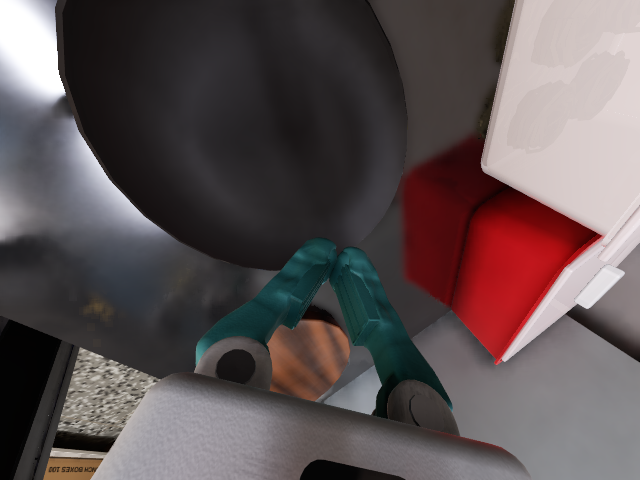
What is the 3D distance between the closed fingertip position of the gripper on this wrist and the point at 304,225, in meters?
0.11

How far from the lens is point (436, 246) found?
1.287 ft

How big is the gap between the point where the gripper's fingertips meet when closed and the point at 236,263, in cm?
10.3

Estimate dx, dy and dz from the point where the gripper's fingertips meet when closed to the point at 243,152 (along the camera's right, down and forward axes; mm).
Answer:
(-59, -69, 44)

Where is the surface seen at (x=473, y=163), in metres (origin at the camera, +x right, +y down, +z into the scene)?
(0.198, -0.099, 0.316)

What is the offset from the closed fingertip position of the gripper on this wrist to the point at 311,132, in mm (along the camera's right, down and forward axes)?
(-13, -89, 58)

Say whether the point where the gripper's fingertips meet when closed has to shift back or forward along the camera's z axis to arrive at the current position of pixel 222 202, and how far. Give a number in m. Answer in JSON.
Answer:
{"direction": "forward", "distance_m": 0.056}

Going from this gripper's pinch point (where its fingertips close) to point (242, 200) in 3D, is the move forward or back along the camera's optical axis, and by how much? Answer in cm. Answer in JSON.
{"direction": "forward", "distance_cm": 6.3}

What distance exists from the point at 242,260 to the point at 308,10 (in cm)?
16.9

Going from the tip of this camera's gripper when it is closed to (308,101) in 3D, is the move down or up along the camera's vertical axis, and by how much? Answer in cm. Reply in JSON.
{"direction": "up", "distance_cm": 10.5}

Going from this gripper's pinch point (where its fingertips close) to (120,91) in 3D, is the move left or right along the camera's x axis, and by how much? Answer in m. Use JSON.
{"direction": "left", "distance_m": 0.106}

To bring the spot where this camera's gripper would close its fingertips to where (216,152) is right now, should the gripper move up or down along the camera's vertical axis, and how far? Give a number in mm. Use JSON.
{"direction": "up", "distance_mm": 66}

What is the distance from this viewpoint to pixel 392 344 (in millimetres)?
81

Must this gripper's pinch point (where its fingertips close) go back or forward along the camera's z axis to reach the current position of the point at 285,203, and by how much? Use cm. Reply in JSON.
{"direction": "forward", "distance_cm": 8.2}

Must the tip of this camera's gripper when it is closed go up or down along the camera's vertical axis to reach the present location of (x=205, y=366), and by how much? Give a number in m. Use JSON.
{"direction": "down", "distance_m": 0.020}

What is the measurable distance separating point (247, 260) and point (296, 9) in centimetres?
16.7

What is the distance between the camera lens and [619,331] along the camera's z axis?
0.56 meters

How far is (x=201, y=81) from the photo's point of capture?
0.14m

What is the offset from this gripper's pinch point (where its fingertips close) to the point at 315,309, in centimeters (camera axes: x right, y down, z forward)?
(-1.3, 8.5, 21.0)

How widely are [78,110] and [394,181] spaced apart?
0.703ft
